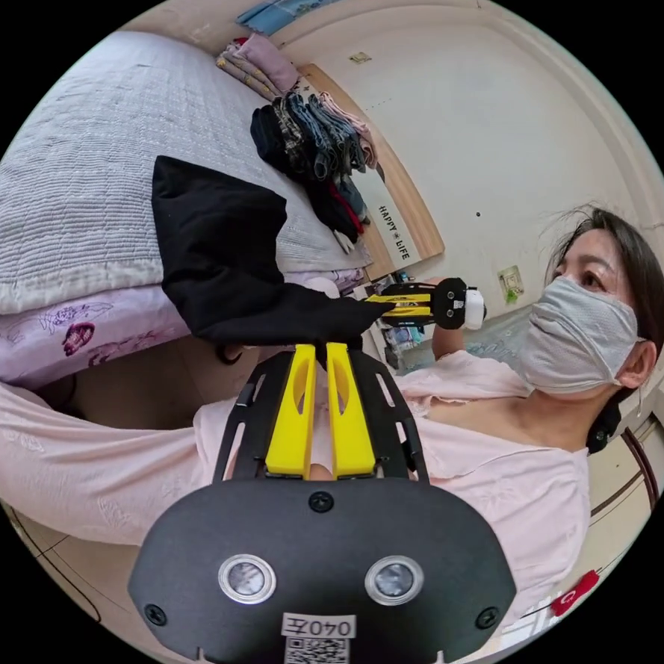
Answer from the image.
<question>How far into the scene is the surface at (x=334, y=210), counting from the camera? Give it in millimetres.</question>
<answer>1000 mm.</answer>
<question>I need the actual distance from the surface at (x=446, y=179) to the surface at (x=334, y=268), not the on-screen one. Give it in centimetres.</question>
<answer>108.3 cm.</answer>
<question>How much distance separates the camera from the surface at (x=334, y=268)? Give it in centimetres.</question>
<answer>95.6 cm.</answer>
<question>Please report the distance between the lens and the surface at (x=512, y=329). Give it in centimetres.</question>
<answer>131.1 cm.</answer>
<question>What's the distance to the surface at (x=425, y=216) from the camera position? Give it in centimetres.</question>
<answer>121.9 cm.</answer>
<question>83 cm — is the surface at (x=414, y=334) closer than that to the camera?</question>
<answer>No.</answer>
